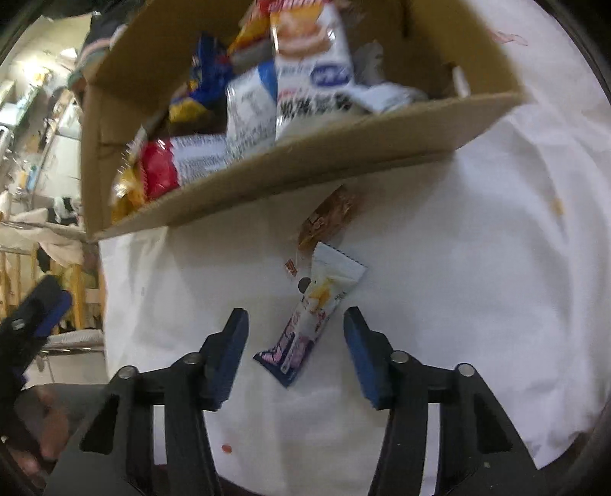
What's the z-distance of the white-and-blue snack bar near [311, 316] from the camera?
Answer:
It's roughly 5.1 in from the lens.
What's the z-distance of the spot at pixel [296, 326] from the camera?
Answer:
It's roughly 5.2 in from the lens.
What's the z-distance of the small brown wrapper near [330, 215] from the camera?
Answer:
It's roughly 5.3 in from the lens.
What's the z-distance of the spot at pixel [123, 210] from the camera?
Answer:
It's roughly 6.1 in from the lens.
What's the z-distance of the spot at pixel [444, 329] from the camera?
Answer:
It's roughly 4.1 in from the lens.
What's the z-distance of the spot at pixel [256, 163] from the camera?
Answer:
It's roughly 2.9 in from the lens.
